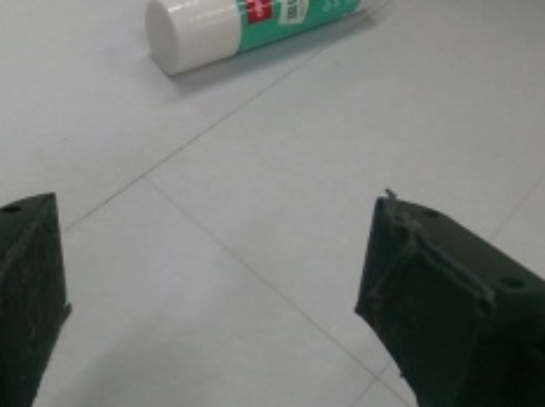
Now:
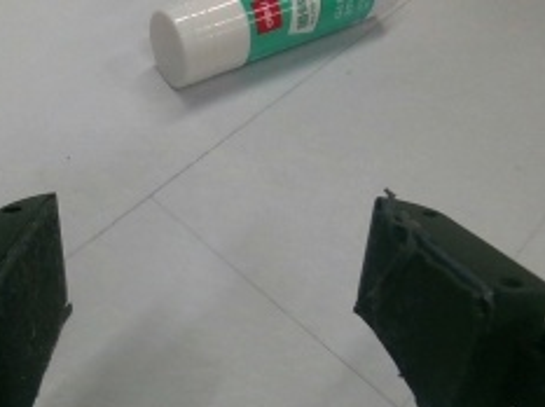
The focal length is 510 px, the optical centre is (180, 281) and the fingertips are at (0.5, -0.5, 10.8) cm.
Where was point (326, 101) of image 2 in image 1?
[314, 90]
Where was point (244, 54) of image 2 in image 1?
[235, 44]
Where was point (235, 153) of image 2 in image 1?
[225, 137]
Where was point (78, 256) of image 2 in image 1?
[72, 230]
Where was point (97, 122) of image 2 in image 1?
[93, 107]
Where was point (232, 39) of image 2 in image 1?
[223, 29]
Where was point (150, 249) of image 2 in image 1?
[143, 225]
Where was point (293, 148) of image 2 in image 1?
[282, 133]
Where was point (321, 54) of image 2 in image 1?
[311, 45]
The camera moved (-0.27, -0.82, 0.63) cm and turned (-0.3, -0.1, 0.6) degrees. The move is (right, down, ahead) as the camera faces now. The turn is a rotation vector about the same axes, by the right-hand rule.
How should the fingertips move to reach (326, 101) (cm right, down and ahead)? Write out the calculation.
Same point in image 1: (314, 90)
Lens distortion: small
Without the rotation = (314, 90) rotated by (0.3, 0.1, -0.6) degrees = (313, 85)
Parallax in y = 85 − 101 = -16 px
Pixels from centre = 85 − 281 = -196 px
Depth = (focal length × move down − pixels from centre × move ahead) ÷ parallax = (510 × (-0.82) − (-196) × 0.63) ÷ (-16) = (-418.2 − (-123.48)) ÷ (-16) = -294.72 ÷ (-16) = 18.4 cm
Right of the camera = (x − centre x) × depth ÷ focal length = (326 − 180) × 18.4 ÷ 510 = 5.3 cm
Down from the camera = (y − centre y) × depth ÷ focal length = (101 − 281) × 18.4 ÷ 510 = -6.5 cm
From the fingertips = (right, down, depth) − fingertips = (5.3, -6.5, 18.4) − (0.5, -0.5, 10.8) = (4.8, -6.0, 7.6) cm
Would the fingertips close on that exact spot? no
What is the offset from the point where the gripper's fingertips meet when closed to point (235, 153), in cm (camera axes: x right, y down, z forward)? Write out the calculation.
Same point in image 1: (225, 137)
Lens distortion: small
Without the rotation = (225, 137) rotated by (0.3, 0.1, -0.6) degrees = (224, 134)
Parallax in y = 134 − 153 = -19 px
Pixels from centre = 134 − 281 = -147 px
Depth = (focal length × move down − pixels from centre × move ahead) ÷ parallax = (510 × (-0.82) − (-147) × 0.63) ÷ (-19) = (-418.2 − (-92.61)) ÷ (-19) = -325.59 ÷ (-19) = 17.1 cm
Right of the camera = (x − centre x) × depth ÷ focal length = (235 − 180) × 17.1 ÷ 510 = 1.8 cm
Down from the camera = (y − centre y) × depth ÷ focal length = (153 − 281) × 17.1 ÷ 510 = -4.3 cm
From the fingertips = (right, down, depth) − fingertips = (1.8, -4.3, 17.1) − (0.5, -0.5, 10.8) = (1.3, -3.8, 6.3) cm
Would the fingertips close on that exact spot? no
